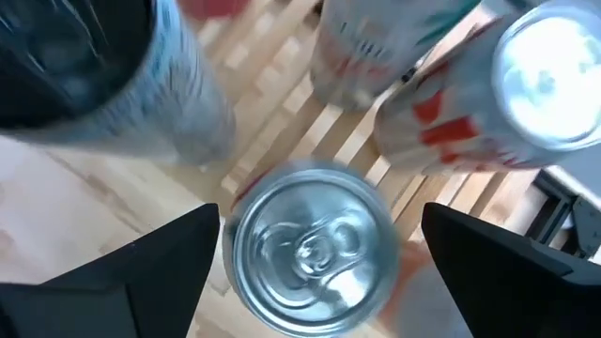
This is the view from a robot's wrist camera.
The sideways and vertical offset from the gripper's axis to the silver can at (312, 244) is 0.6 cm to the left and 0.0 cm down.
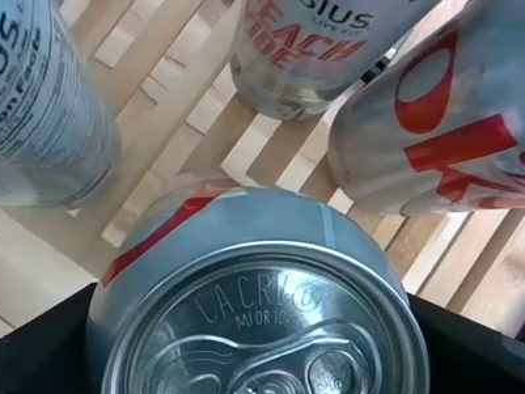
The sideways and vertical offset from the gripper's axis to the Coke can at (486, 126) is 5.8 cm to the right and 4.3 cm up.
